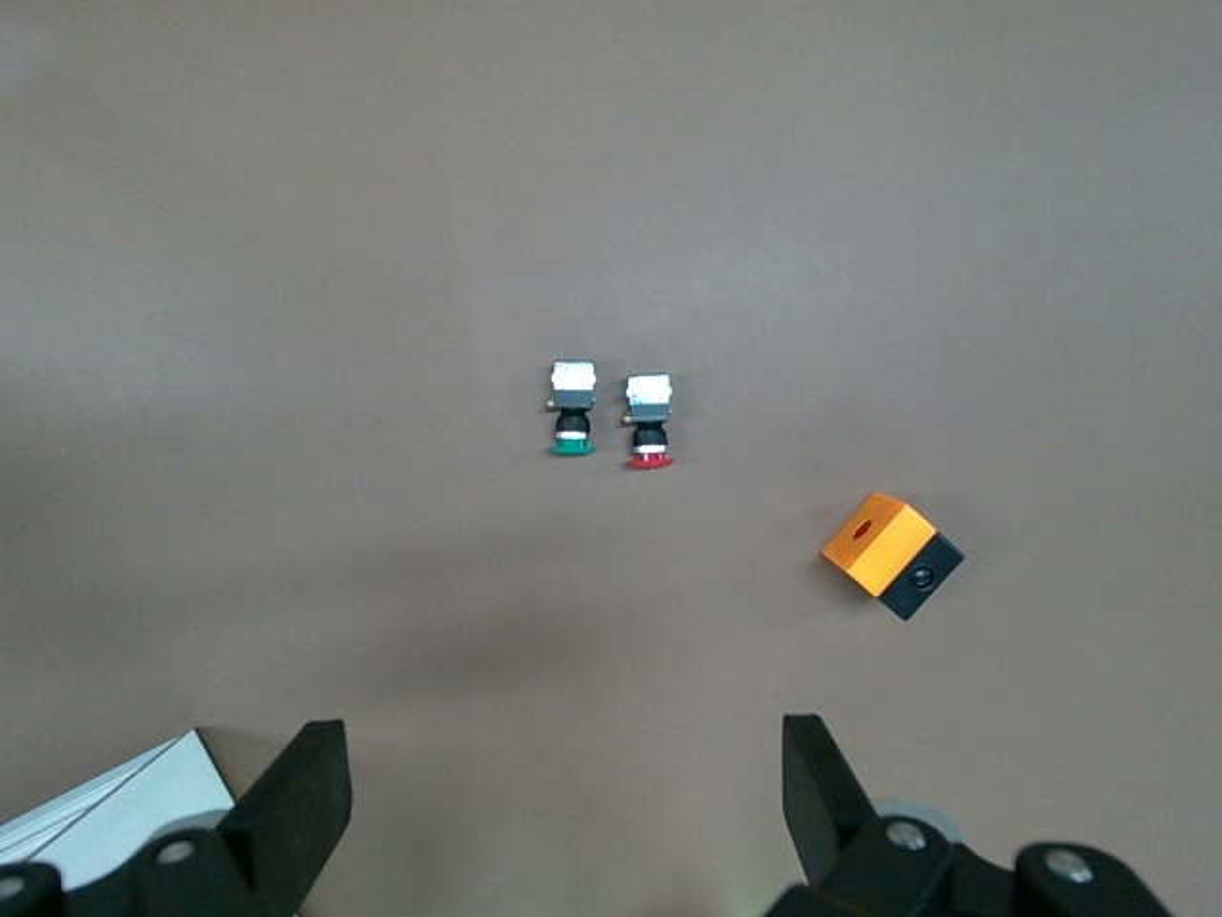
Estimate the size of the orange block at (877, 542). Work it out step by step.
True size ≈ 7.0 cm
Endpoints: (850, 573), (910, 507)
Size in pixels = √((910 - 850)² + (573 - 507)²) = 89 px
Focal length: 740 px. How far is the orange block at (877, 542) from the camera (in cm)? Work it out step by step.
Distance from the camera = focal length × true size / size in pixels = 740 × 7.0 / 89 = 58.2 cm
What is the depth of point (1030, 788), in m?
0.68
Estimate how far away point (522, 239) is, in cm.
62.6
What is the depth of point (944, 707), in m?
0.67
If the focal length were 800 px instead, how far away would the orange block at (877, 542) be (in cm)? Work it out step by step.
Distance from the camera = focal length × true size / size in pixels = 800 × 7.0 / 89 = 62.9 cm
